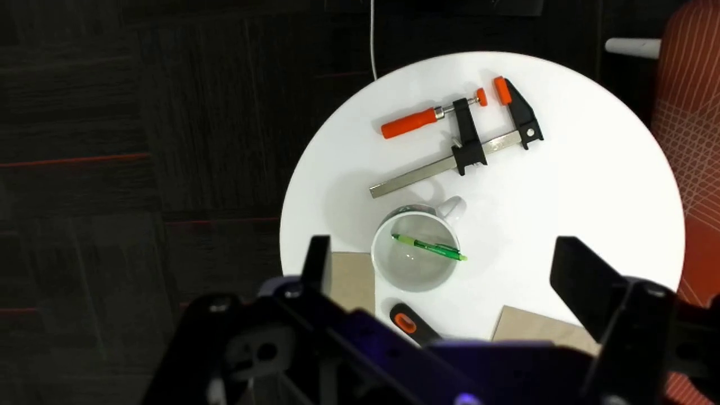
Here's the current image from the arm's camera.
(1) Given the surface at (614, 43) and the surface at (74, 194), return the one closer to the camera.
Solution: the surface at (614, 43)
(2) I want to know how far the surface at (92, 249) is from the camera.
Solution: 156.8 cm
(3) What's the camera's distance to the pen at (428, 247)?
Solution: 58.5 cm
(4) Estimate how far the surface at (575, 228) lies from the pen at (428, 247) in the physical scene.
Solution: 22.3 cm
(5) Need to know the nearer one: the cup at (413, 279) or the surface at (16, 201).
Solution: the cup at (413, 279)
